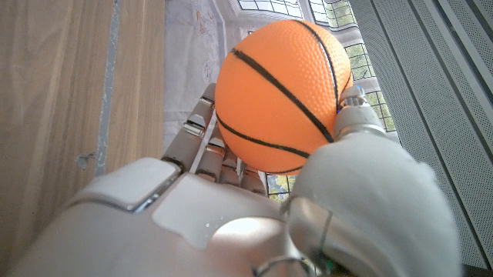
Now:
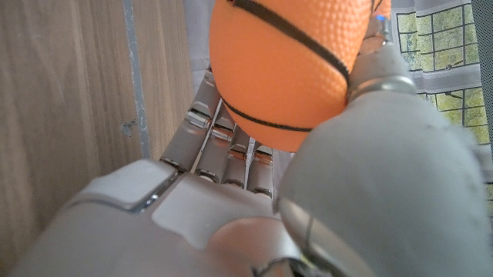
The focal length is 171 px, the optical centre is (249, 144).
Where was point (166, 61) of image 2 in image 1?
[139, 108]
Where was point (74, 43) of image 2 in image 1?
[50, 78]
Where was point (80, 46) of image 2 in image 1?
[55, 81]
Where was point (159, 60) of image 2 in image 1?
[131, 106]
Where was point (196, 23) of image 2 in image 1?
[173, 83]
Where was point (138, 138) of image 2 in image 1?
[92, 172]
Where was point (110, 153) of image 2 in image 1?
[56, 182]
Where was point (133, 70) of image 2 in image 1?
[103, 109]
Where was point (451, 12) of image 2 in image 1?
[369, 95]
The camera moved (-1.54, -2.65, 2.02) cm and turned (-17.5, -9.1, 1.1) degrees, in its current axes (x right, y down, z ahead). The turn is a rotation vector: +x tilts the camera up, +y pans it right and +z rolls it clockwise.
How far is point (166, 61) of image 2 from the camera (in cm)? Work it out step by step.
Same point in image 1: (139, 108)
Lens distortion: small, but non-square pixels can throw off triangulation
Depth ≈ 33.7 cm
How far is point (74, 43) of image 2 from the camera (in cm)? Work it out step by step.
Same point in image 1: (50, 78)
Lens distortion: small, but non-square pixels can throw off triangulation
Depth ≈ 14.9 cm
